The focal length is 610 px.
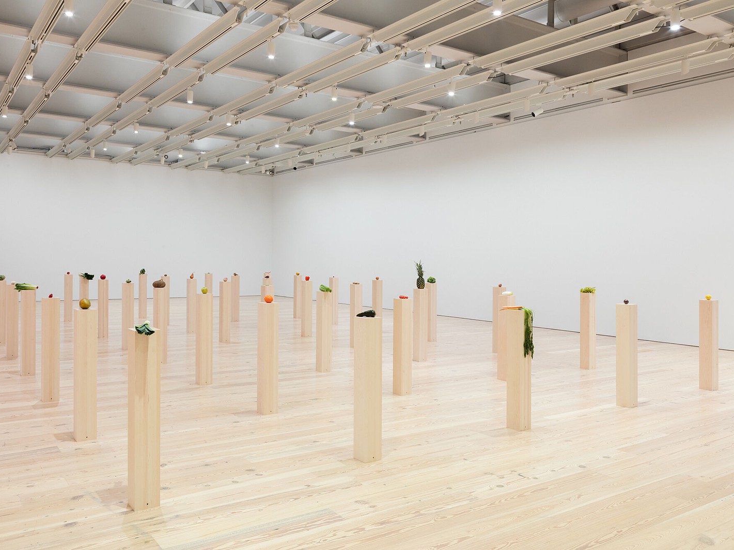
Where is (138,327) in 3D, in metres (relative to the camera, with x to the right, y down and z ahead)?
(-1.01, 0.23, 2.66)

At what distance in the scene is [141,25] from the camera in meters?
6.25

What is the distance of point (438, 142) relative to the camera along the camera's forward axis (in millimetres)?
11805

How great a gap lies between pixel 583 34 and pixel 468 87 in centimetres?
288

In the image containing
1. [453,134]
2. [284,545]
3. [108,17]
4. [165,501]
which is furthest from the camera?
[453,134]

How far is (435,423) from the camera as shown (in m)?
4.17

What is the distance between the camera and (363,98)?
852cm

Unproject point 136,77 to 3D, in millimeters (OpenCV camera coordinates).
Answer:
(-3117, -2673, 8164)

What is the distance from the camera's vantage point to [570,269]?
949cm

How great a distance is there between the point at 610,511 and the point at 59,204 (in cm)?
1430

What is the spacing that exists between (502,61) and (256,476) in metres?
5.25

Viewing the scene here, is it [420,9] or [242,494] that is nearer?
[242,494]

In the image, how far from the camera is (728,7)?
5.11 m

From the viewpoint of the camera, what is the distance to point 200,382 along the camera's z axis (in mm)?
5323

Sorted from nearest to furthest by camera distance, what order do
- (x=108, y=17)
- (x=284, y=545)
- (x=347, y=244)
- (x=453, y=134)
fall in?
(x=284, y=545) → (x=108, y=17) → (x=453, y=134) → (x=347, y=244)

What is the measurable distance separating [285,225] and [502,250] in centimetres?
768

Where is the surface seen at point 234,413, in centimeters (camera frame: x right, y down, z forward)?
(-95, 100, 436)

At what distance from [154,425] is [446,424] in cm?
210

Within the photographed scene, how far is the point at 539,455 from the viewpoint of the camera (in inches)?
137

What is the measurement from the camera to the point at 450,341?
327 inches

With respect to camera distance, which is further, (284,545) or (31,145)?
(31,145)

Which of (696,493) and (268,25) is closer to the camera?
(696,493)

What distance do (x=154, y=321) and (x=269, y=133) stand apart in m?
4.68
